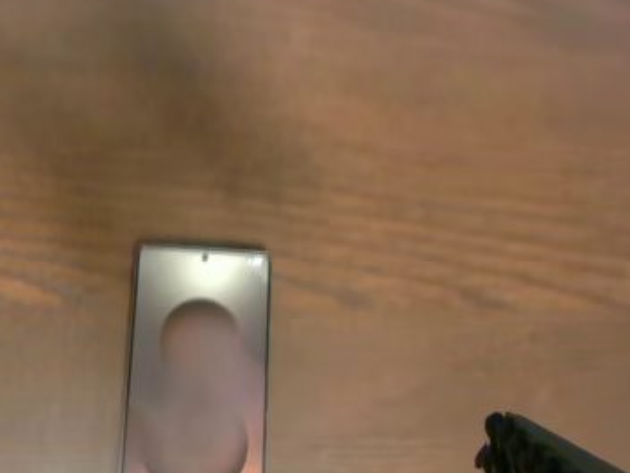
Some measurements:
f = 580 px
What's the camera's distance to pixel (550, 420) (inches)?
Maybe 15.0 inches.
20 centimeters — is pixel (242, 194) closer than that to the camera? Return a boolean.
False
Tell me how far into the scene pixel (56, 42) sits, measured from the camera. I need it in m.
It's roughly 0.337 meters from the lens.
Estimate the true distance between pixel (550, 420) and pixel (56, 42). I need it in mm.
About 382 millimeters, straight-line.
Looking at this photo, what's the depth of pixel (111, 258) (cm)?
About 31.9 centimeters from the camera.
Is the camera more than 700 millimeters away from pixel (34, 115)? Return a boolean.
False
